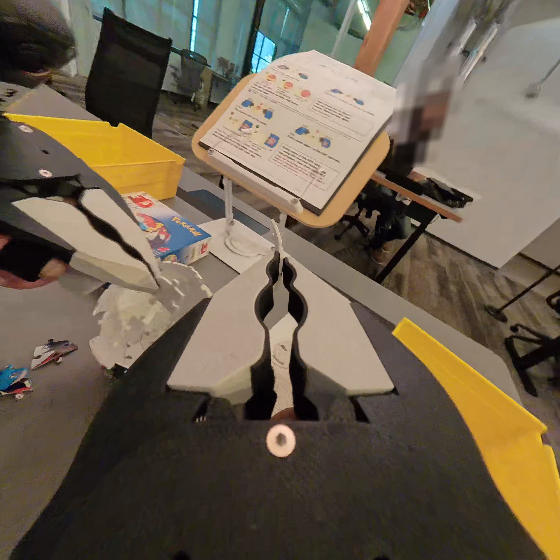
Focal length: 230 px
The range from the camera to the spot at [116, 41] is 111 cm.
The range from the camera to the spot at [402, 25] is 406 cm.
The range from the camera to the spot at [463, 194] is 156 cm.
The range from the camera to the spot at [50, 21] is 12 cm.
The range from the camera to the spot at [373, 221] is 360 cm.
